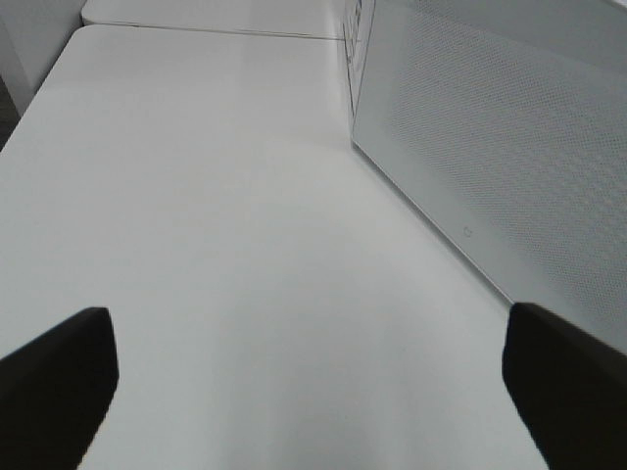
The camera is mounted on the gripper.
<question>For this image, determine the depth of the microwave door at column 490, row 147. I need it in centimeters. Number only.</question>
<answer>35.2</answer>
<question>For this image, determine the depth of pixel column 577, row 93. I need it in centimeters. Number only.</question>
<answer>27.9</answer>
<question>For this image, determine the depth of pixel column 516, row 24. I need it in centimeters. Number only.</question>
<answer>30.0</answer>
